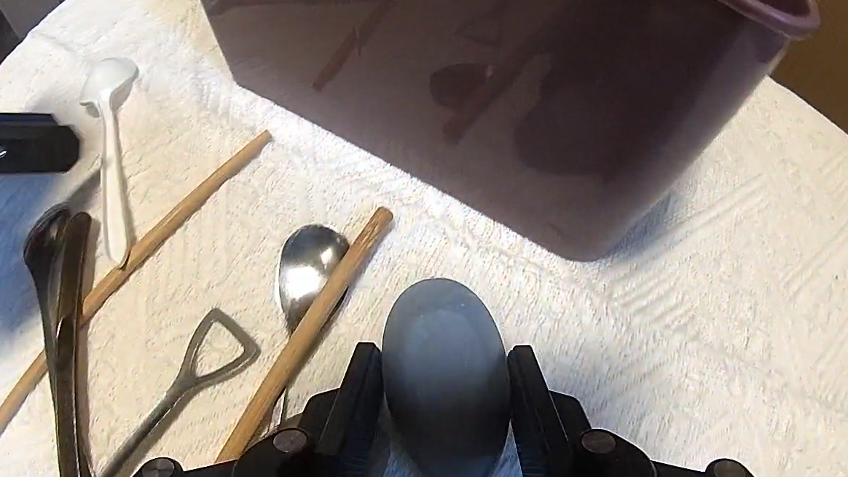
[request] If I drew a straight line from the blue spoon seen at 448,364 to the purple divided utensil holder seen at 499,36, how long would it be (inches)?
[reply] 3.0 in
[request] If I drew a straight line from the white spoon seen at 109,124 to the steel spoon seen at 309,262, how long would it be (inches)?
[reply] 5.3 in
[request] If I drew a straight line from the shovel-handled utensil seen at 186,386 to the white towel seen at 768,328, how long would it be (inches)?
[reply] 8.1 in
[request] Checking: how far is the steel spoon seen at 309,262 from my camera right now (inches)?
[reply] 5.4 in
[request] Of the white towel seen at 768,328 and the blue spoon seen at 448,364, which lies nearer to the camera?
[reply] The blue spoon
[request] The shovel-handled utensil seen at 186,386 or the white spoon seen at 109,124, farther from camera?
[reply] The white spoon
